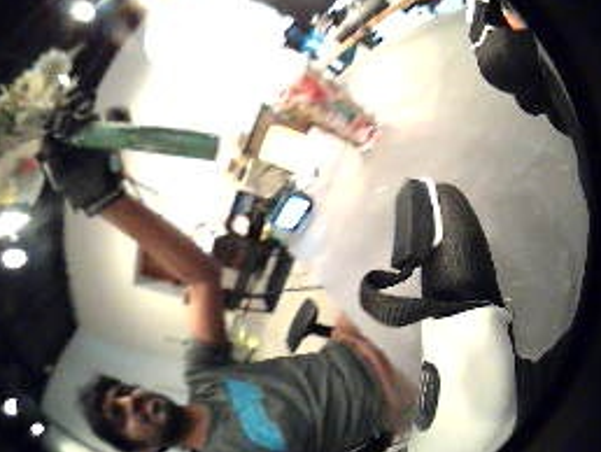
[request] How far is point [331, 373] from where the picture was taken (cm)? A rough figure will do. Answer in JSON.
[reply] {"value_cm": 32}
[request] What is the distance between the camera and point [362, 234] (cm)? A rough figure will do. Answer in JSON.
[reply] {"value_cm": 36}
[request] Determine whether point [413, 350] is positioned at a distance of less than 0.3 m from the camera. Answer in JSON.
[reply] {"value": true}
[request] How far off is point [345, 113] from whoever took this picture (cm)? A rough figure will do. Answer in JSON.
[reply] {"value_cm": 33}
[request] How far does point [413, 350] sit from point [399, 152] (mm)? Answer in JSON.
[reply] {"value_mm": 332}
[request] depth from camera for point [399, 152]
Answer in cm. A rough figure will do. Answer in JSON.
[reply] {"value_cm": 32}
